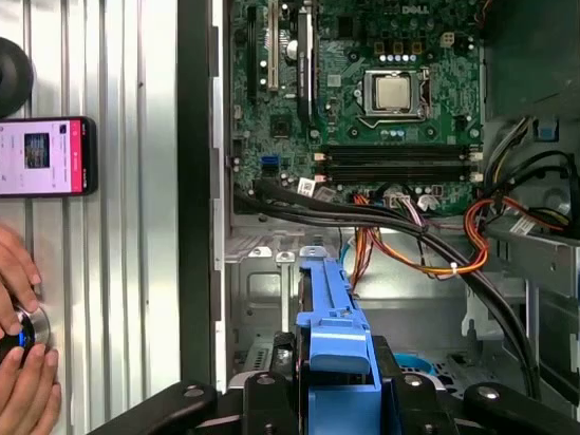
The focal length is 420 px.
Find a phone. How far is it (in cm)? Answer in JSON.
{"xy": [35, 157], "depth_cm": 41.6}
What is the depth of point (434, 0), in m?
0.410
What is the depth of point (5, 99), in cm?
42.2
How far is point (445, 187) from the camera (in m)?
0.410
